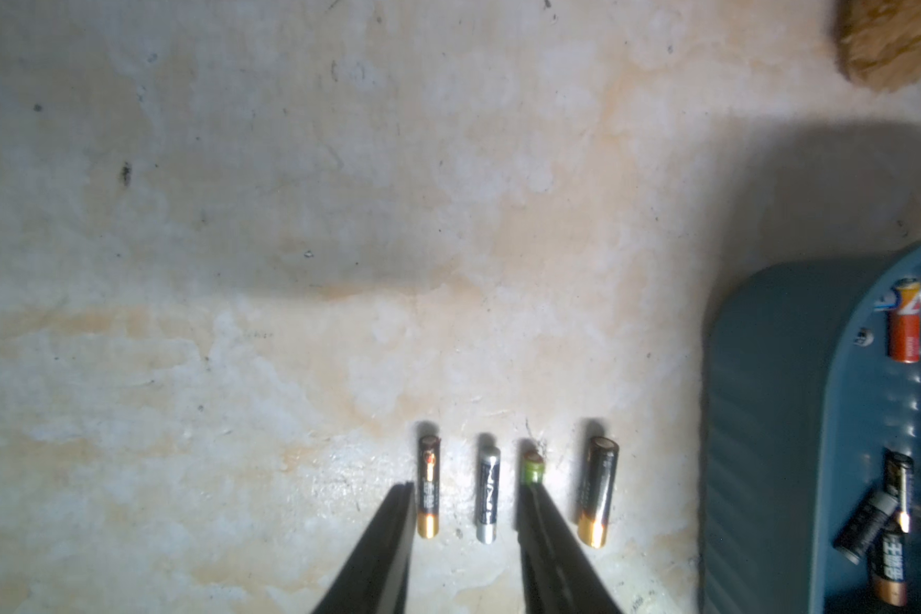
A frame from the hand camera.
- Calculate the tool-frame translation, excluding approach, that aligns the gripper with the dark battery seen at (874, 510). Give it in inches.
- 9.4 inches to the right and 4.4 inches down
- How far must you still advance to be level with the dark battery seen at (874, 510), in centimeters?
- 7.2 centimeters
